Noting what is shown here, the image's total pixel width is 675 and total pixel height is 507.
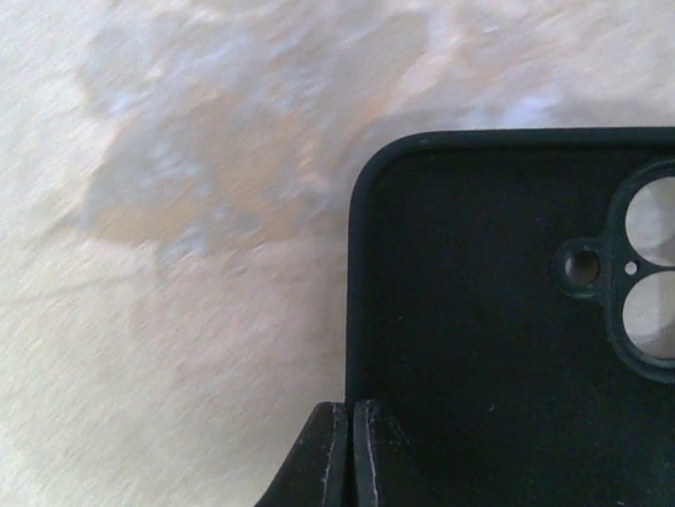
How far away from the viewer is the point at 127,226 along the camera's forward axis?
103mm

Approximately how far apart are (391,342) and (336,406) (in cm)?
1.7

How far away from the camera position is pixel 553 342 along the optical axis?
9.5cm

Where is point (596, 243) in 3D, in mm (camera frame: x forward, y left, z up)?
(94, -51, 2)

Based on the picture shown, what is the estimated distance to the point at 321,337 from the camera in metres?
0.100

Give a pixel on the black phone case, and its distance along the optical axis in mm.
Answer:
[532,375], 96 mm

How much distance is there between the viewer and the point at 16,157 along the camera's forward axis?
0.105m

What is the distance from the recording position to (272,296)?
10.1cm

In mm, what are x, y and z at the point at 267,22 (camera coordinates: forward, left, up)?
(100, 14, 47)

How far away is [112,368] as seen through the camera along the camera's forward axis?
104mm

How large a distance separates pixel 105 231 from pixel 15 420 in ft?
0.153

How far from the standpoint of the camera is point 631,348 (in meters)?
0.094

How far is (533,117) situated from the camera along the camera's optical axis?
9.6cm
